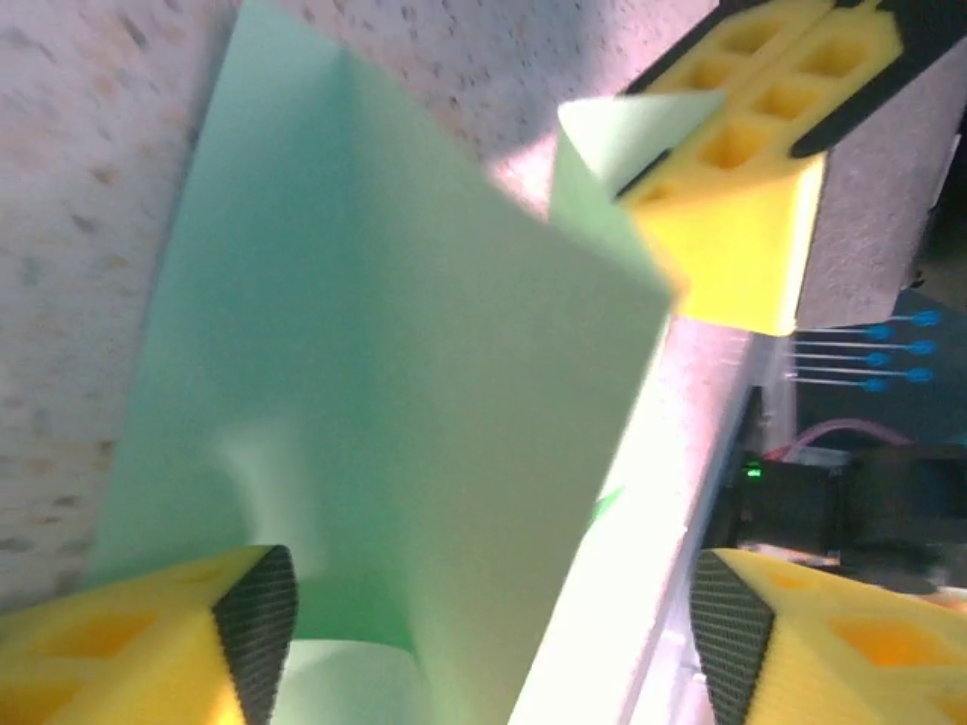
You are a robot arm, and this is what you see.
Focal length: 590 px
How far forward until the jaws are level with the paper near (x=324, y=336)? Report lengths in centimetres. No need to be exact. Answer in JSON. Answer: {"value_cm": 3}
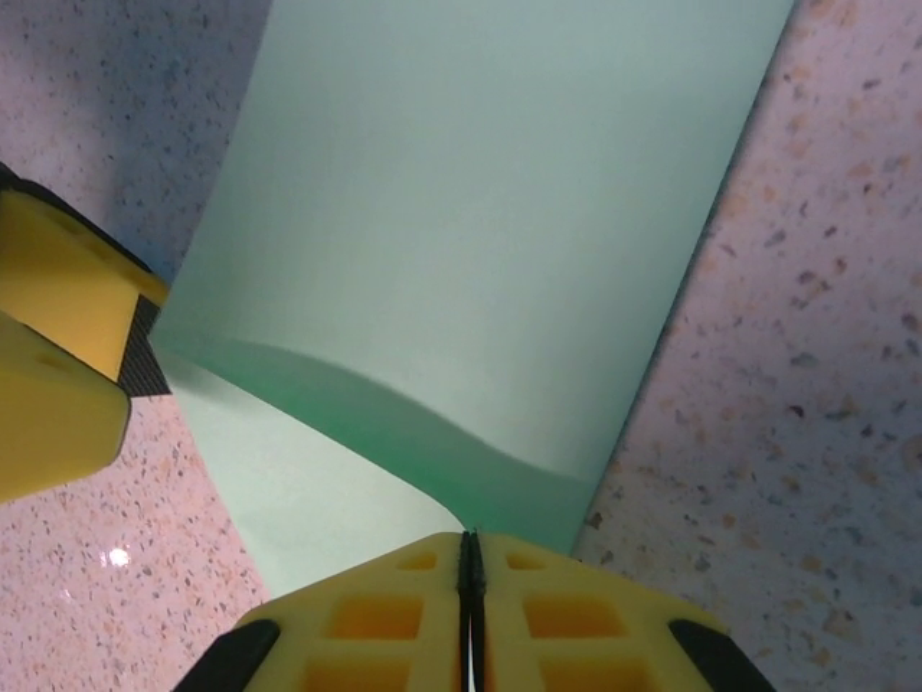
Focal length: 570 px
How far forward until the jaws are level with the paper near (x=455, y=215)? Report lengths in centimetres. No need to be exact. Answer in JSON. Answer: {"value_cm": 5}
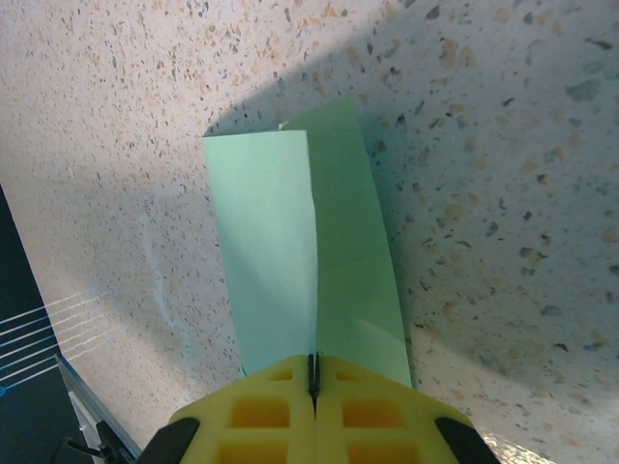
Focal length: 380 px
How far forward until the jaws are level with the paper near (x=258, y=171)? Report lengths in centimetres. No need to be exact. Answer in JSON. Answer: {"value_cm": 5}
